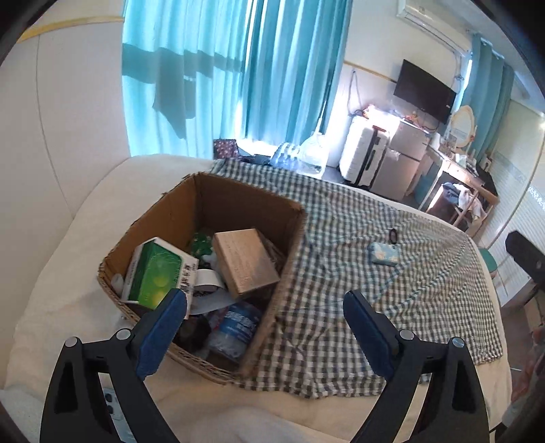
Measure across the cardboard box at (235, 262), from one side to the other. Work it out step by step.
Actual span ≈ 8.2 cm
Edge pixels: (220, 270), (265, 249)
Span in pixels = sqrt((265 - 220)^2 + (270 - 249)^2) = 50 px
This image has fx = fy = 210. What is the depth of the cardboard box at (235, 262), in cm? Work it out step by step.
Depth = focal length * actual span / span in pixels = 210 * 8.2 / 50 = 34.4 cm
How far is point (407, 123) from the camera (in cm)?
131.6
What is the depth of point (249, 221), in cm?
40.8
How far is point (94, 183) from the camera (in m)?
0.50
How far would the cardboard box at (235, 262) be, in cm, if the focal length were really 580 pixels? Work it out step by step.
Depth = focal length * actual span / span in pixels = 580 * 8.2 / 50 = 95.1 cm
